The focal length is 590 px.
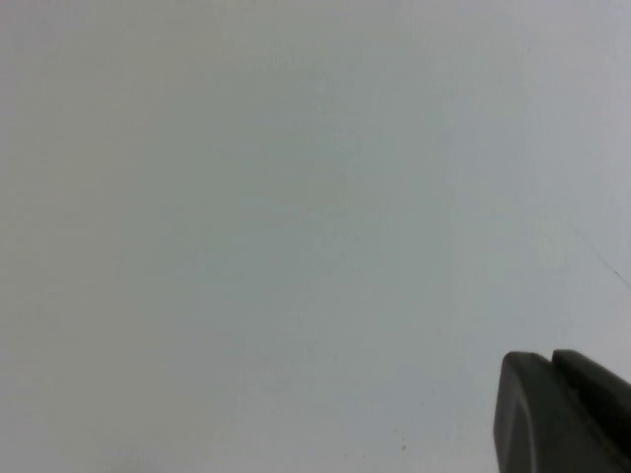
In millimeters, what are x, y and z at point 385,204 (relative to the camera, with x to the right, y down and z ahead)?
(50, -28, 411)

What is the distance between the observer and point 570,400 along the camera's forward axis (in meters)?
0.090

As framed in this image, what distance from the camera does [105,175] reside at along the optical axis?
400 mm

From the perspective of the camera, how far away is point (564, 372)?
100mm

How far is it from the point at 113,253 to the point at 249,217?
3.74 inches

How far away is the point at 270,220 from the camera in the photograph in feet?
1.331

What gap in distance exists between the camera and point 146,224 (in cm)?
40.3

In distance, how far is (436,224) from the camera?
41.5 centimetres

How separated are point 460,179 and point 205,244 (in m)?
0.182

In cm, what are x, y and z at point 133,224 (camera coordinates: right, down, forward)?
(-12.0, -1.4, 40.3)

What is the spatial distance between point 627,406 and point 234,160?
0.338 m

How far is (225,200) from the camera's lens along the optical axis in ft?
1.323

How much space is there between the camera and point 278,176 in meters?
0.404

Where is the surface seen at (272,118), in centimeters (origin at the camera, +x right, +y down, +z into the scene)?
(-2.6, -8.5, 40.1)

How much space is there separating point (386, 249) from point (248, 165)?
0.111 m

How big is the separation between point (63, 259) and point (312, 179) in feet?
0.577

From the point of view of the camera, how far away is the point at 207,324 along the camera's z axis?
16.16 inches
